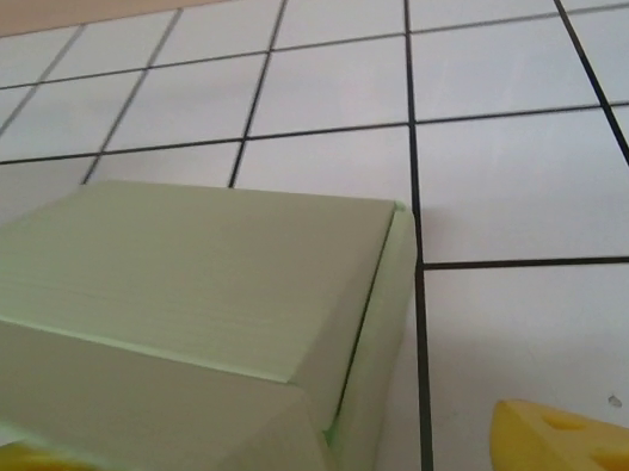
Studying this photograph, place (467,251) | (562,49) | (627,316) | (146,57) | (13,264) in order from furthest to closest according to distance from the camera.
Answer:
(146,57) → (562,49) → (467,251) → (627,316) → (13,264)

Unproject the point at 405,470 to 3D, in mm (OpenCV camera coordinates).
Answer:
(30, 78, 153)

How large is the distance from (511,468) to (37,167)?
330 millimetres

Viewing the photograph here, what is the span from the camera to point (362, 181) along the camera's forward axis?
0.806 ft

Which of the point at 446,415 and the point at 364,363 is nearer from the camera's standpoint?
the point at 364,363

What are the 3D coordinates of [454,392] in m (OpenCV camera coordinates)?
(0.050, 0.057, 0.166)

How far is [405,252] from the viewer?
6.76 inches

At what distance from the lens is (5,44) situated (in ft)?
1.52

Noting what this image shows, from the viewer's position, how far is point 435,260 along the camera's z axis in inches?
8.08

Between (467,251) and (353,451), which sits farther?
(467,251)

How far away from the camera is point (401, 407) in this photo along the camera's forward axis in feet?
0.55

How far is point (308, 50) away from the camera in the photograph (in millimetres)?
343

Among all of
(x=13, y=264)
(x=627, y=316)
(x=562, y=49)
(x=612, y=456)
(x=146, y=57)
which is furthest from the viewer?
(x=146, y=57)

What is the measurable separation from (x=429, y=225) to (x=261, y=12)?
27.2 centimetres

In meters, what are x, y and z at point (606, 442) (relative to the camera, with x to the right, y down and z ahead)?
(0.045, 0.032, 0.070)

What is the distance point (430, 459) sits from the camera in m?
0.15

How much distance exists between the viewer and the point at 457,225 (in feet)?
0.70

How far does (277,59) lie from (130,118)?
11.2cm

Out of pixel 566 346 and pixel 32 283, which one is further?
pixel 566 346

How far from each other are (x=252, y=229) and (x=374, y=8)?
0.27 meters

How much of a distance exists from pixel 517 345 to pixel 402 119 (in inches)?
5.80

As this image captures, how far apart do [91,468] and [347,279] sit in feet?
0.27

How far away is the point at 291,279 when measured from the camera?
132 mm
